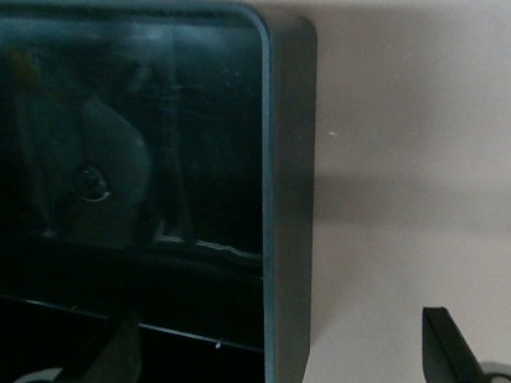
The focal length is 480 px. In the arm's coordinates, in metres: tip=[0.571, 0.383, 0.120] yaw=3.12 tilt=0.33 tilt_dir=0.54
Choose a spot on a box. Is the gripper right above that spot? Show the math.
Box: pixel (113, 148)
Where the gripper would land: (349, 191)
Error right in the image ≈ -0.150 m
Error up in the image ≈ 0.017 m
Image right, in the arm's axes = (cos(yaw), sin(yaw)) = (cos(3.12), sin(3.12)) = (-1.000, 0.022)
Image up, in the arm's axes = (-sin(yaw), cos(yaw)) = (-0.022, -1.000)
Move = error right × image right + error up × image up = -0.150 × (-1.000, 0.022) + 0.017 × (-0.022, -1.000) = (0.150, -0.020) m
Target = tip + move = (0.571, 0.383) + (0.150, -0.020) = (0.721, 0.363) m
Distance to move = √(0.150² + (-0.020)²) = 0.151 m
Lined up (within 0.02 m)? 0.151 ≥ 0.02, so no
